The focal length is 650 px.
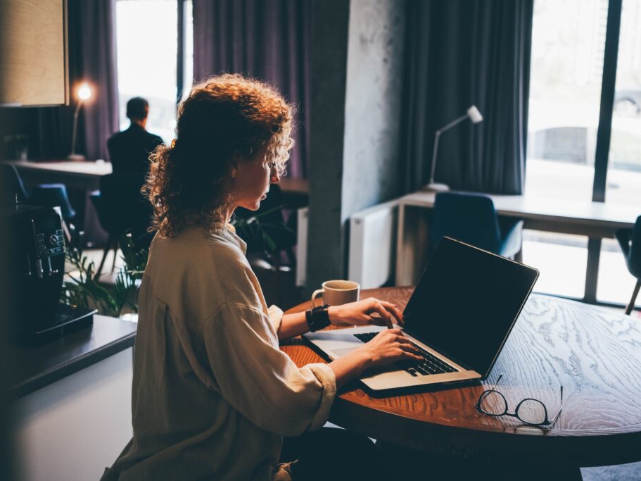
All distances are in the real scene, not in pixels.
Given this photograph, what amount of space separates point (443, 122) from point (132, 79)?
2.95 m

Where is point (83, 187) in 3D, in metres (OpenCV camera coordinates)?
(-1.87, -0.42, 5.15)

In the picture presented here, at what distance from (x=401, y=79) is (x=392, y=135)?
413 millimetres

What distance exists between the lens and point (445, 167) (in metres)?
4.65

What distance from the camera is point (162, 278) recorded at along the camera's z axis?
1.16 m

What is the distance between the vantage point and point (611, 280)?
4477 mm

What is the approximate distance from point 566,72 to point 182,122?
3.77 meters

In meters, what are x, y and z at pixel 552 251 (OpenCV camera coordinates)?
(1.66, 0.08, 4.66)

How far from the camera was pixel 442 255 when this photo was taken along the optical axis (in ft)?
5.10

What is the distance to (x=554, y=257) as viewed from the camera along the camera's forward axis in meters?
4.66

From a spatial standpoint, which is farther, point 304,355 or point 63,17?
point 304,355

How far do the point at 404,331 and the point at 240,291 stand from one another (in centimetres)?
55

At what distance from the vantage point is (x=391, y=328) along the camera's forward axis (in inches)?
61.8

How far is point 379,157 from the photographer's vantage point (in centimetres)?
428

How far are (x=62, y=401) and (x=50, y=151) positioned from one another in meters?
5.20

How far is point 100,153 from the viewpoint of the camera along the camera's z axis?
5.91 meters

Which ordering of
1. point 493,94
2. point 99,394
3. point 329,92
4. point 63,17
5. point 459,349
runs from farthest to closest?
point 493,94 → point 329,92 → point 99,394 → point 459,349 → point 63,17

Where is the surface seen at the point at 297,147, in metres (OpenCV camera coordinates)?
(-0.18, -0.72, 5.07)

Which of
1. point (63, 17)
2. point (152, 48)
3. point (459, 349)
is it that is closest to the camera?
point (63, 17)

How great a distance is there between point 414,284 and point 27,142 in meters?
3.62

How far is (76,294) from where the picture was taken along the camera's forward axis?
2404 mm

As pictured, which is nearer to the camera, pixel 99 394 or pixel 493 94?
pixel 99 394

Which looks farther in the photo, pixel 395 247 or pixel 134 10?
pixel 134 10
